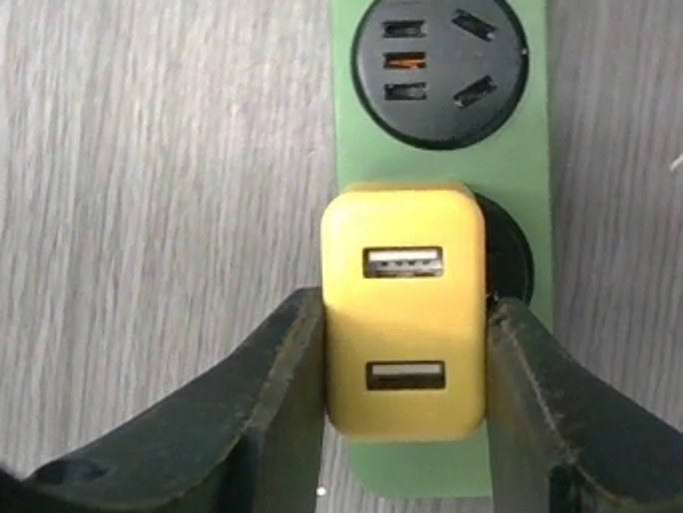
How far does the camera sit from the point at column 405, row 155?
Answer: 18.0cm
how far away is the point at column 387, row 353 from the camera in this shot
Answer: 13.5cm
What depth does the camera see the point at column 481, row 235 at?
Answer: 13.4cm
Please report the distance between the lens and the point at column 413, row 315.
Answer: 13.5cm
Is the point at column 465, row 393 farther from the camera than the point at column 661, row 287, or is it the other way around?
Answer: the point at column 661, row 287
